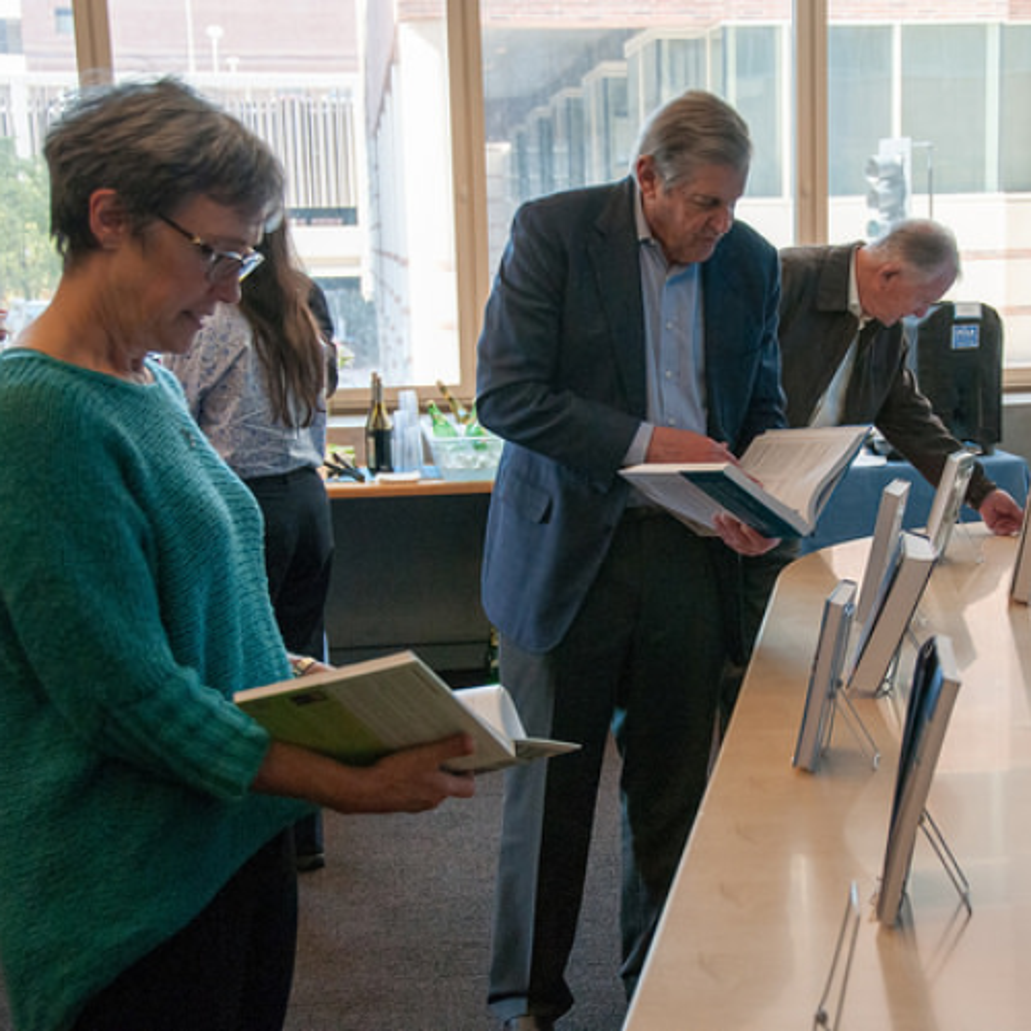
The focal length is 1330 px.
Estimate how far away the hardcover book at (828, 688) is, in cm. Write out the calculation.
Opposite edges: (845, 580), (806, 773)
Physical span ≈ 23.9 cm
Apparent span = √((845 − 806)² + (773 − 580)²) = 197 px
Depth = focal length × physical span ÷ apparent span = 1330 × 23.9 ÷ 197 = 161.4 cm
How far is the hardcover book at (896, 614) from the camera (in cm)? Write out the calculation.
Opposite edges: (923, 536), (858, 696)
Physical span ≈ 24.4 cm
Apparent span = √((923 − 858)² + (696 − 536)²) = 173 px
Depth = focal length × physical span ÷ apparent span = 1330 × 24.4 ÷ 173 = 187.6 cm
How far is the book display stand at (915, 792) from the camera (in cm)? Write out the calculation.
Opposite edges: (949, 640), (962, 905)
Physical span ≈ 23.6 cm
Apparent span = √((962 − 949)² + (905 − 640)²) = 265 px
Depth = focal length × physical span ÷ apparent span = 1330 × 23.6 ÷ 265 = 118.4 cm
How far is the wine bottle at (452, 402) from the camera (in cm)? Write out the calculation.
Opposite edges: (439, 380), (465, 424)
Physical span ≈ 18.6 cm
Apparent span = √((465 − 439)² + (424 − 380)²) = 51 px
Depth = focal length × physical span ÷ apparent span = 1330 × 18.6 ÷ 51 = 485.1 cm
